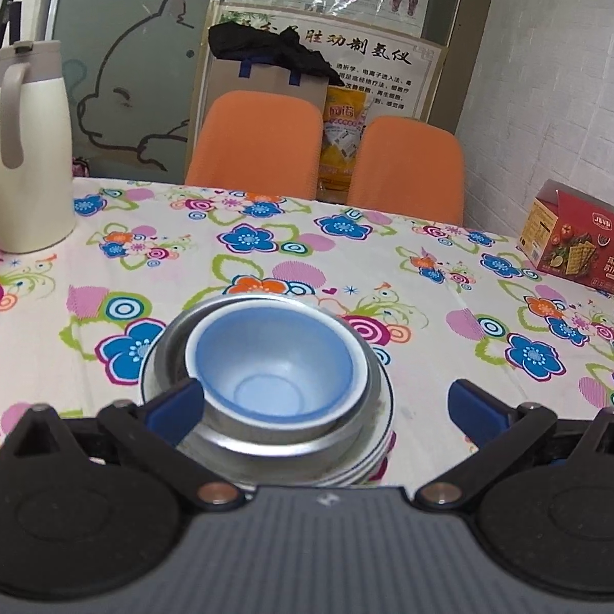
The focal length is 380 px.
(1) Would you say the blue bowl is wider than 50 mm?
Solution: Yes.
(2) Compute the norm of the vector from the red cracker box at (576, 236) to the blue bowl at (269, 363).
Solution: About 601 mm.
